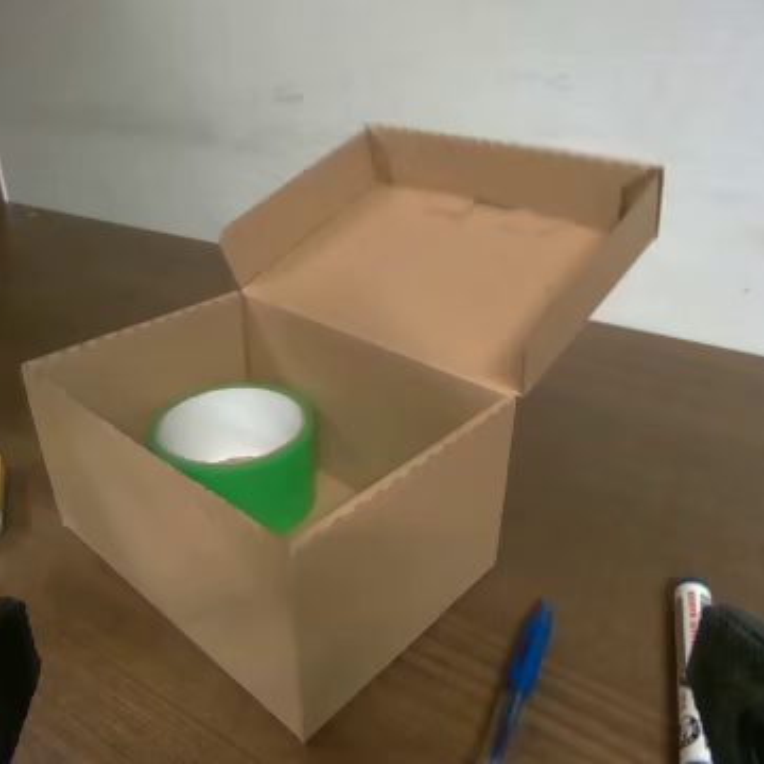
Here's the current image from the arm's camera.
Input: To move the green tape roll farther from the frame's centre, would a left or right pan of the camera help? Answer in JSON.
Output: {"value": "right"}
Input: Which side should I shove the green tape roll from, left or right, so it slides out of the frame across the closer side edge? Answer in JSON.
Output: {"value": "right"}
